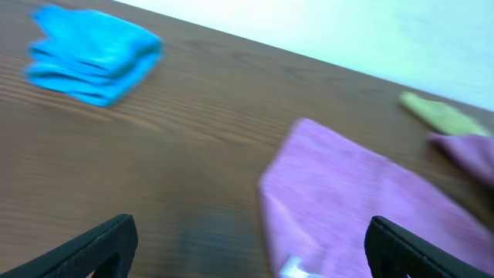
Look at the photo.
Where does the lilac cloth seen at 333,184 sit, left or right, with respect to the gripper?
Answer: Looks like right.
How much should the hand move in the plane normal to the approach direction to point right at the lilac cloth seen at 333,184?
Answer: Move 114 mm right and 129 mm down.
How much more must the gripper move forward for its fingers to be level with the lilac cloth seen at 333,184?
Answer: 203 mm along the approach axis.
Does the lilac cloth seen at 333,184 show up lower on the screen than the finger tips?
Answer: No.
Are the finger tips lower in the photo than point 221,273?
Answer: No.
